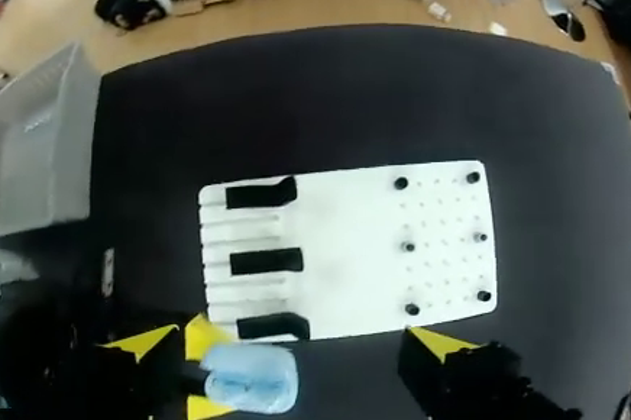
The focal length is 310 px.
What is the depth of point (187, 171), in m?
0.309
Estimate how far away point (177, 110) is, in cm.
31.7
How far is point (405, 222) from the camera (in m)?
0.281
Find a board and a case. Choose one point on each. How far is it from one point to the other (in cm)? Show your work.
Board: pixel (348, 212), depth ≈ 28.7 cm
Case: pixel (251, 383), depth ≈ 13.8 cm
Difference across the image ≈ 11.5 cm
Depth difference = 28.7 − 13.8 = 14.9 cm
Total distance = √(difference across the image² + depth difference²) = √(11.5² + 14.9²) = 18.8 cm
